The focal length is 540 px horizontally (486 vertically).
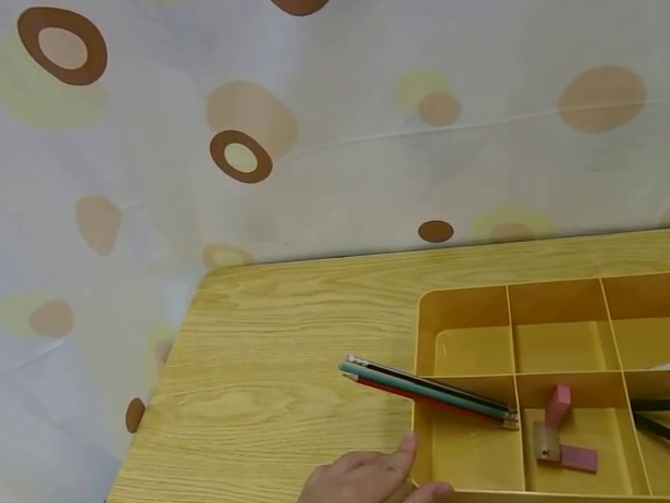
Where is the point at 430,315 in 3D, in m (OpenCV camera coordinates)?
(0.099, 0.073, 0.548)

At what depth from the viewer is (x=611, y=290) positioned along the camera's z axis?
0.478 m

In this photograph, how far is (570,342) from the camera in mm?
533

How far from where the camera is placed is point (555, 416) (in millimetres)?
445

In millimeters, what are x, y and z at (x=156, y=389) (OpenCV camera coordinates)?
(-218, 188, 661)

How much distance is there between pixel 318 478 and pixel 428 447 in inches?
5.32

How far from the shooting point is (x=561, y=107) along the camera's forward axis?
1.680ft

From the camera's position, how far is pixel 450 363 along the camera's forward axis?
559 millimetres

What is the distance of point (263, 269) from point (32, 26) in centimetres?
40.2

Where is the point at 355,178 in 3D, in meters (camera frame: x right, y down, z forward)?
(0.025, -0.093, 0.626)

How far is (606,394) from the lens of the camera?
0.475 m

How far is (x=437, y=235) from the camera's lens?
0.676 metres

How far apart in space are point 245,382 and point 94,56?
1.307 ft

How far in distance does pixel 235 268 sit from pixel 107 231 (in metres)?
0.212

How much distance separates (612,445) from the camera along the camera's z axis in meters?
0.443

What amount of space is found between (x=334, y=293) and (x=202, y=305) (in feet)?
0.638

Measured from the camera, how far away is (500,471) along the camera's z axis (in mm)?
461
